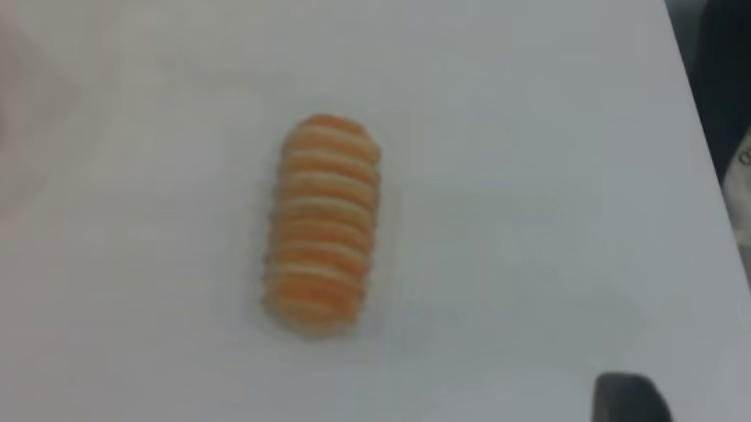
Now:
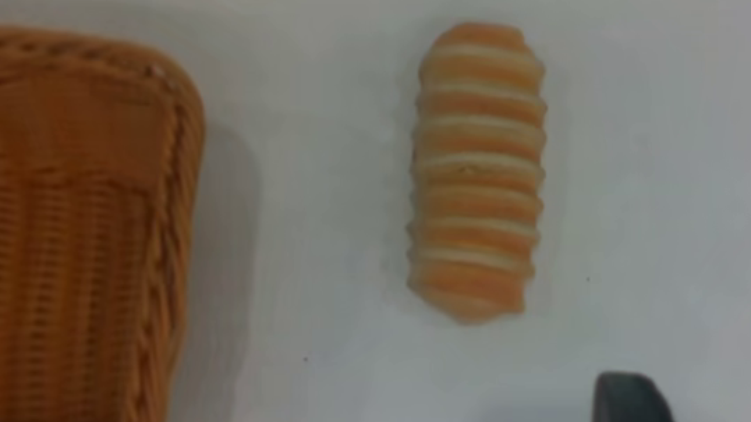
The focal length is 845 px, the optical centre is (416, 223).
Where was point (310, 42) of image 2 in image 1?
[194, 130]
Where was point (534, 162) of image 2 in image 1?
[369, 211]
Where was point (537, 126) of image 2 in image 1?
[373, 186]
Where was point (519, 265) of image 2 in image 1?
[352, 281]
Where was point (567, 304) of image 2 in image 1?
[394, 328]
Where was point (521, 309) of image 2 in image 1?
[354, 322]
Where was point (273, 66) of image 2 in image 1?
[162, 144]
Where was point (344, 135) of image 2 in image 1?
[217, 197]
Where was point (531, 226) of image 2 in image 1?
[364, 255]
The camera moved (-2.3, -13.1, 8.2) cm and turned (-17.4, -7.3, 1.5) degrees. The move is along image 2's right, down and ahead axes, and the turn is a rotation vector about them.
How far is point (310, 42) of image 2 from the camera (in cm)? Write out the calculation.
Match in image 1: (194, 130)
Lens distortion: small
Without the rotation = (194, 130) rotated by (17.4, 7.3, -1.5) degrees = (287, -137)
Disparity in y = -137 - 42 = -179 px
Pixels from centre = -137 - 223 = -360 px
Depth = (focal length * move down - pixels from centre * move ahead) / disparity = (845 * (-13.1) - (-360) * 8.2) / (-179) = (-11069.5 - (-2952)) / (-179) = -8117.5 / (-179) = 45.3 cm
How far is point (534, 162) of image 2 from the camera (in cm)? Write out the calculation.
Match in image 1: (369, 211)
Lens distortion: small
Without the rotation = (369, 211) rotated by (17.4, 7.3, -1.5) degrees = (474, -56)
Disparity in y = -56 - 162 = -218 px
Pixels from centre = -56 - 223 = -279 px
Depth = (focal length * move down - pixels from centre * move ahead) / disparity = (845 * (-13.1) - (-279) * 8.2) / (-218) = (-11069.5 - (-2287.8)) / (-218) = -8781.7 / (-218) = 40.3 cm
